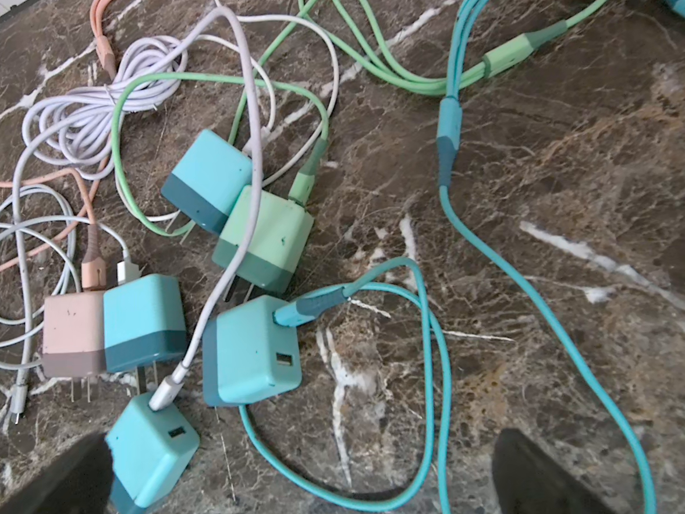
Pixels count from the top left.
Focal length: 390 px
more distant of the teal charger at [155, 454] / the point at [244, 108] = point at [244, 108]
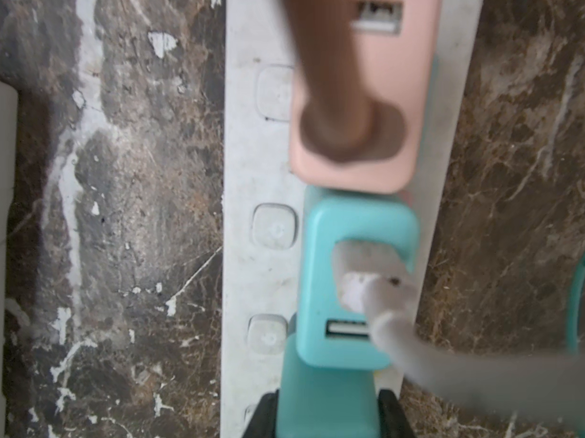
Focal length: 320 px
more distant of the long white power strip at [258, 240] / the teal adapter at [318, 282] = long white power strip
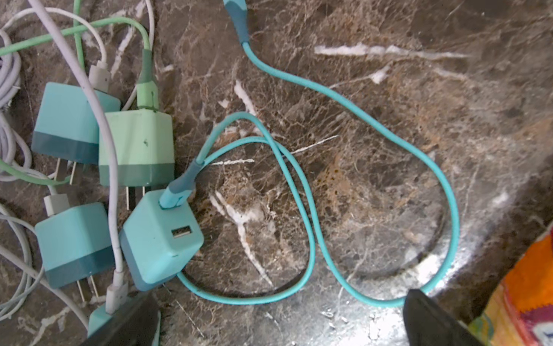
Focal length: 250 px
more distant of the point at [198, 140] / the point at [114, 343] = point at [198, 140]
